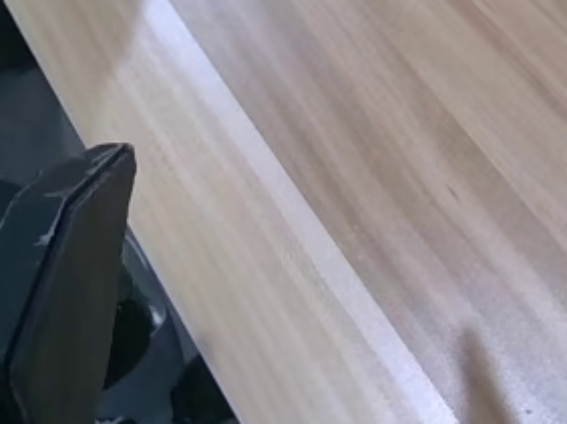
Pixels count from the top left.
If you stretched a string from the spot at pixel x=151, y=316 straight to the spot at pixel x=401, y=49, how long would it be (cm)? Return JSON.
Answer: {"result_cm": 32.5}
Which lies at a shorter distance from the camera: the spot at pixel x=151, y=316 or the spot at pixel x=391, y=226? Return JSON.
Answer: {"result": "spot at pixel x=391, y=226"}
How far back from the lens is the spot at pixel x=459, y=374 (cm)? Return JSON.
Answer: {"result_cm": 23.5}
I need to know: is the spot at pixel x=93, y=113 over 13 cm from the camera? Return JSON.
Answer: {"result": true}
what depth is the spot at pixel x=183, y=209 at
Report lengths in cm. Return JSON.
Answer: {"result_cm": 26.5}
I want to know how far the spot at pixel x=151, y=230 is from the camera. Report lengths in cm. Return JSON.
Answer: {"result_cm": 26.4}
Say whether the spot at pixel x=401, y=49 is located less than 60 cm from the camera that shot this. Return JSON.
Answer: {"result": true}
